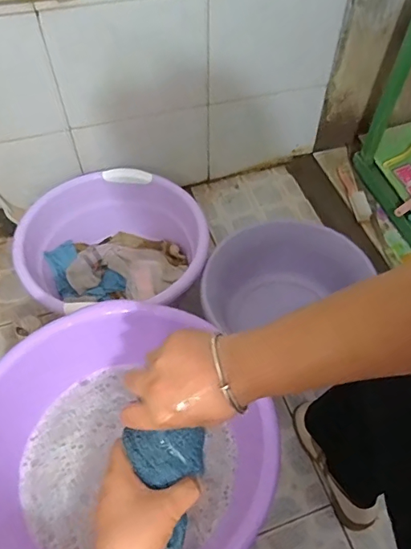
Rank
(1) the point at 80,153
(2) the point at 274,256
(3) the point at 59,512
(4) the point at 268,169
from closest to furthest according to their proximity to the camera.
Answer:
(3) the point at 59,512, (2) the point at 274,256, (1) the point at 80,153, (4) the point at 268,169

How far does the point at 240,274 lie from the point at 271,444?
1.652 feet

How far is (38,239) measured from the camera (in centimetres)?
104.0

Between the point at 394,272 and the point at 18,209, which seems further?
the point at 18,209

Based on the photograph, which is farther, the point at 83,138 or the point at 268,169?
the point at 268,169

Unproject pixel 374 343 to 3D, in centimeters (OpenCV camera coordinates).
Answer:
(11.3, 4.6, 29.8)

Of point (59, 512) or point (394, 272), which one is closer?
point (394, 272)

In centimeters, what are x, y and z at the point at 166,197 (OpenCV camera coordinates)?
(-8.5, -17.1, 107.3)

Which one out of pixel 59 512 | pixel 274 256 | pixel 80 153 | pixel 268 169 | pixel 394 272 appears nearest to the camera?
pixel 394 272

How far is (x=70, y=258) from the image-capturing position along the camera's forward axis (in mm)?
1100

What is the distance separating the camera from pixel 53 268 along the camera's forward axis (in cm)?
106.2

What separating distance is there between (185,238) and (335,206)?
0.424 meters

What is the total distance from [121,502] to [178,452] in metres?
0.059

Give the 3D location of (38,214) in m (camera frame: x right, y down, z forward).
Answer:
(-0.358, -0.127, 1.053)

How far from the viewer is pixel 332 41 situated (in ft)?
3.641

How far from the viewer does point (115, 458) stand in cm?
39.5

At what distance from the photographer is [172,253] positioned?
1.100m

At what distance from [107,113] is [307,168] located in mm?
552

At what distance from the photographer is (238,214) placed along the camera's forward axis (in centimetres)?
123.7

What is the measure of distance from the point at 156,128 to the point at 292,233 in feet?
1.398

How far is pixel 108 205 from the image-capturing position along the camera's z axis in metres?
1.129

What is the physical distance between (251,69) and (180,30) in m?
0.199

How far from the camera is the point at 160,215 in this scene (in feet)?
3.646
